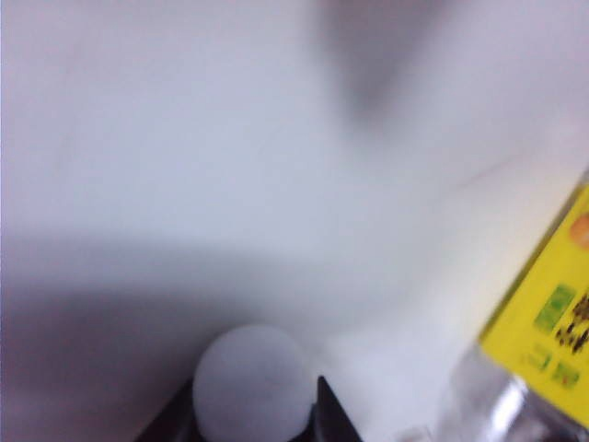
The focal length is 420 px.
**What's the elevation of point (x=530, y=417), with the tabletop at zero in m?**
0.035 meters

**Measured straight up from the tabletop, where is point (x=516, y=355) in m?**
0.020 meters

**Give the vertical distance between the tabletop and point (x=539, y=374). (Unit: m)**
0.030 meters

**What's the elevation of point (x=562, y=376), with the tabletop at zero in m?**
0.037 meters

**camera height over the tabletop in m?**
0.074 meters

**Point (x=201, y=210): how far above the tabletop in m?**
0.000 meters

